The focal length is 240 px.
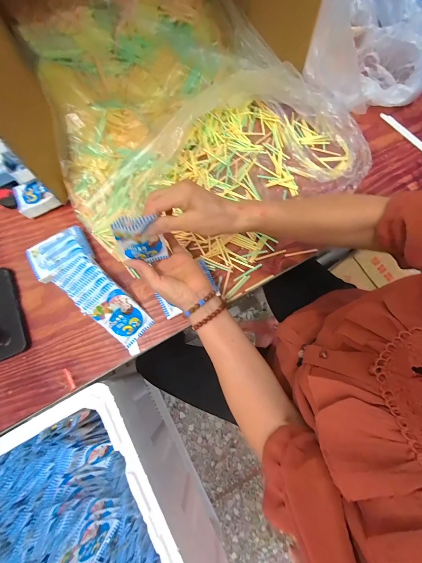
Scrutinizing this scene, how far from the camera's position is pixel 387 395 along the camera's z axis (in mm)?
199

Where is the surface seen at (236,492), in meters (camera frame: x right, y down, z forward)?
(0.097, 0.790, 0.909)

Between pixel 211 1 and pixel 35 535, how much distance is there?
0.976m

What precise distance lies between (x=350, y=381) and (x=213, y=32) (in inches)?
26.05

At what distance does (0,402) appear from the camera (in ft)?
1.361

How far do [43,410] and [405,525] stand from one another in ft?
1.582

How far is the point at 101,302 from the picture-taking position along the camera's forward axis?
411mm

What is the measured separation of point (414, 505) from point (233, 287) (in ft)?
1.127

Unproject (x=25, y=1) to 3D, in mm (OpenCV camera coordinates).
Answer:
(-308, -466, 404)

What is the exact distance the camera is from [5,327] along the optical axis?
599mm

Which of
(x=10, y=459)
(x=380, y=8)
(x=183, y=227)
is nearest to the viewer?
(x=183, y=227)

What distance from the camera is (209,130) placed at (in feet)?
1.707

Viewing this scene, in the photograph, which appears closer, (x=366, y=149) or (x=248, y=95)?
(x=366, y=149)

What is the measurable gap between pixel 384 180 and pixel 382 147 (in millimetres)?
83

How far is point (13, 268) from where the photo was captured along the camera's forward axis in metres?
0.472

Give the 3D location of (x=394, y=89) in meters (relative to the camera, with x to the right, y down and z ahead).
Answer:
(0.377, -0.395, 0.498)

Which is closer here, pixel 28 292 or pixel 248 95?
pixel 28 292

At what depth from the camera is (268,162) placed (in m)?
0.515

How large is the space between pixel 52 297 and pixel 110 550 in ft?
1.574

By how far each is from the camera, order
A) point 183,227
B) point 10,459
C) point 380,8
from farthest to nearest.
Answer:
point 380,8 > point 10,459 > point 183,227

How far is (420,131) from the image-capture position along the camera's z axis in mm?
543

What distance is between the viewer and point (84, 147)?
42.6cm

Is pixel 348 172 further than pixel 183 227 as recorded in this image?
Yes
